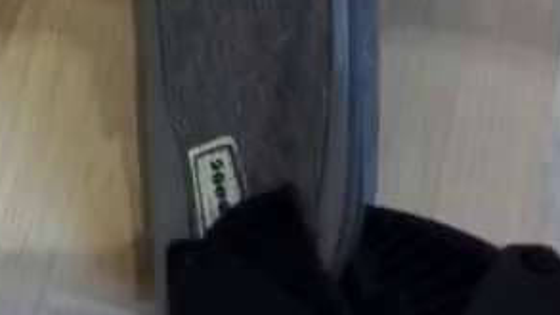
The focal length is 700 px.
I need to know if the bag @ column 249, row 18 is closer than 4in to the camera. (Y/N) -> N
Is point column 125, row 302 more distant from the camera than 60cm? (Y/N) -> N
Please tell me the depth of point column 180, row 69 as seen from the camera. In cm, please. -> 22.6cm
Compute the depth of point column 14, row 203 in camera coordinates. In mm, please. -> 238mm
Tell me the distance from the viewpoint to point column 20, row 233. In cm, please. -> 23.7cm
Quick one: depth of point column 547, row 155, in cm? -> 33.1cm
